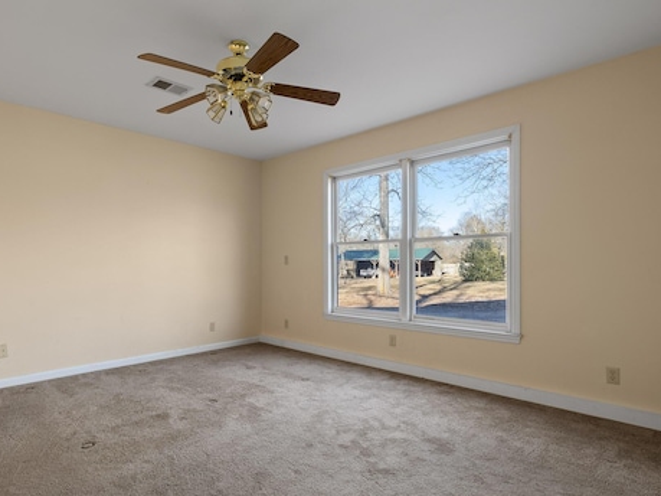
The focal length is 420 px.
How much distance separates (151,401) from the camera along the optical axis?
336 centimetres

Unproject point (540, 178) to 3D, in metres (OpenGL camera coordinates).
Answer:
(1.70, 0.57, -3.76)

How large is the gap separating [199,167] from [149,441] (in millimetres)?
3611

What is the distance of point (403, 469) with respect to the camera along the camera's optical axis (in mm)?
2417

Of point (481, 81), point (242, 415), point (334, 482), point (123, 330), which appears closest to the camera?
point (334, 482)

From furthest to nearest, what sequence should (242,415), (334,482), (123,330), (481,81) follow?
(123,330) → (481,81) → (242,415) → (334,482)

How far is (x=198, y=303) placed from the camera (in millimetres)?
5272

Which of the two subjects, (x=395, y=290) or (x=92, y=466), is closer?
(x=92, y=466)

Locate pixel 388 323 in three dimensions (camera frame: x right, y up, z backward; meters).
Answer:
(0.60, -0.83, -4.71)

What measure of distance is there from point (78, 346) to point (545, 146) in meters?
4.75

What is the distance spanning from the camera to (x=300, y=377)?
4249mm

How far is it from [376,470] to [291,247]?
3.65 meters

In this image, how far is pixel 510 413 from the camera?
342 cm

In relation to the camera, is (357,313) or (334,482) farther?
(357,313)

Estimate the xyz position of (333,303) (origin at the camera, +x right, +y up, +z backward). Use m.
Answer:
(0.01, -0.70, -5.35)

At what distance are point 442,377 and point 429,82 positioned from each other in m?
2.68

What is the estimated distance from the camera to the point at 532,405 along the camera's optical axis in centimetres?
362

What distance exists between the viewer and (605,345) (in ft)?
11.3

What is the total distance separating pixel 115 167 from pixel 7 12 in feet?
7.36

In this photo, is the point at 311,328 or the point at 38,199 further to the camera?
the point at 311,328

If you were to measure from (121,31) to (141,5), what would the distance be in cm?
35

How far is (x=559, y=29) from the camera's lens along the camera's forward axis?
297 cm

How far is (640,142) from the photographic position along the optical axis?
3334 millimetres
